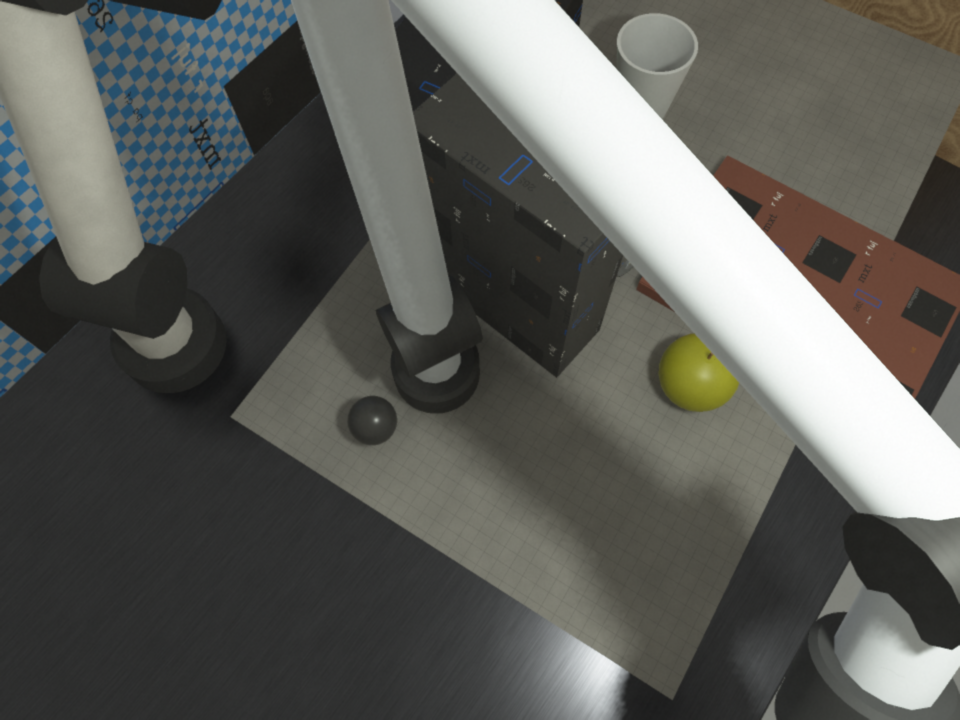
The cup at x=656, y=54 appears at a camera distance of 73.1 centimetres.
From the cup at x=656, y=54 to point x=679, y=259 it is 53.9 centimetres.
The ball at x=372, y=420 sits 59.4 centimetres from the camera.
The estimated depth of point x=391, y=415 from the camera is 60.4 centimetres.
Out of point x=635, y=30 and the box at x=512, y=231, the one further from the camera is point x=635, y=30.
Straight-line distance, point x=33, y=505 to the ball at x=372, y=420: 28.1 centimetres.
Point x=207, y=311 sits 63.7 centimetres from the camera.
